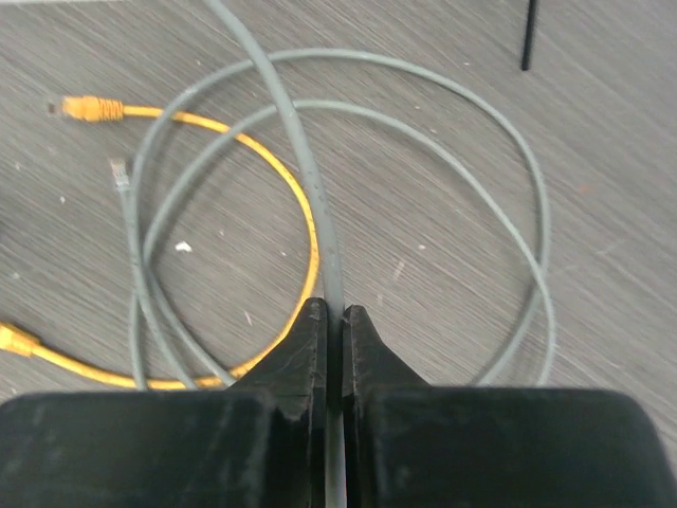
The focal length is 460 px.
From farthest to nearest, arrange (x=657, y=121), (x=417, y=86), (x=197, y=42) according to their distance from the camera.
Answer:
(x=657, y=121)
(x=417, y=86)
(x=197, y=42)

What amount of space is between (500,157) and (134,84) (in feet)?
0.907

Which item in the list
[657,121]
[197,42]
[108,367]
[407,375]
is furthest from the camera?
[657,121]

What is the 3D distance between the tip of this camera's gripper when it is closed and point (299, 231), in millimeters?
186

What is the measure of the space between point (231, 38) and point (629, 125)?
336 millimetres

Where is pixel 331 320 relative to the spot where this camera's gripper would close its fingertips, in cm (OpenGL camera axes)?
(-0.2, 0.2, 2.7)

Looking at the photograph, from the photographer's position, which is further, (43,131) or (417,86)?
(417,86)

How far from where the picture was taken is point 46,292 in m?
0.297

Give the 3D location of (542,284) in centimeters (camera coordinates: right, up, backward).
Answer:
(16.1, -2.4, -35.8)

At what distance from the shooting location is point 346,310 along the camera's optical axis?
131mm

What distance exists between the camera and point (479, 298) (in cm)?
35.1

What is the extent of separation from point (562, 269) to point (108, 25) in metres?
0.383

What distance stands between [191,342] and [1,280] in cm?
12.5

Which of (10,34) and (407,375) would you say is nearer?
(407,375)

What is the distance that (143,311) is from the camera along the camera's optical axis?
11.77 inches

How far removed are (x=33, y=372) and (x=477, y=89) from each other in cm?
37.6

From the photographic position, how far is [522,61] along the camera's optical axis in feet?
1.220

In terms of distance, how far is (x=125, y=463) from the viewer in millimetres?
31

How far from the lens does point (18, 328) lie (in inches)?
11.50

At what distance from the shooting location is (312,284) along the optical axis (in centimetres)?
32.7

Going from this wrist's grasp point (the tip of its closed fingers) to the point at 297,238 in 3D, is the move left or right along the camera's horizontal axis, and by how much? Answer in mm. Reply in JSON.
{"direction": "left", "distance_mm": 29}

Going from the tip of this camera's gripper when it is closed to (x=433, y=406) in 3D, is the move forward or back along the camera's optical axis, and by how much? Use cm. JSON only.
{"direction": "back", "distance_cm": 11.6}

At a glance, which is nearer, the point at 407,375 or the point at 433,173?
the point at 407,375

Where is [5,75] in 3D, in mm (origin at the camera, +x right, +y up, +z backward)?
(-218, 117, -303)

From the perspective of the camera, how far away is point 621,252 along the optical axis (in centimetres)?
37.6

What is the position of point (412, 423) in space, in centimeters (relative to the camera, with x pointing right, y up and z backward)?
(0.5, -1.2, -3.3)

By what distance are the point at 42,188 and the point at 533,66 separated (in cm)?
38.0
